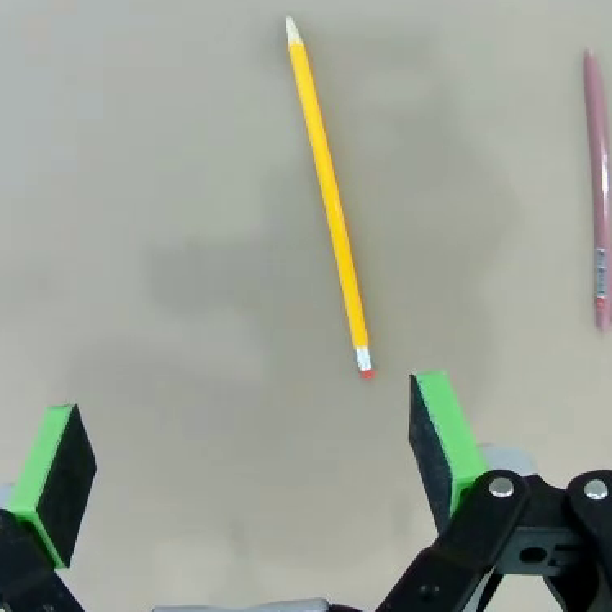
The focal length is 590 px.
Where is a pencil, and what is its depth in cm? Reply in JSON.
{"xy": [297, 51], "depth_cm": 27.3}
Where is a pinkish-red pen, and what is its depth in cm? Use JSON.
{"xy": [591, 76], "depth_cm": 25.0}
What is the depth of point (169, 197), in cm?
30.5
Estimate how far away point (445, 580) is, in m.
0.08
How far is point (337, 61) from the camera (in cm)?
27.7
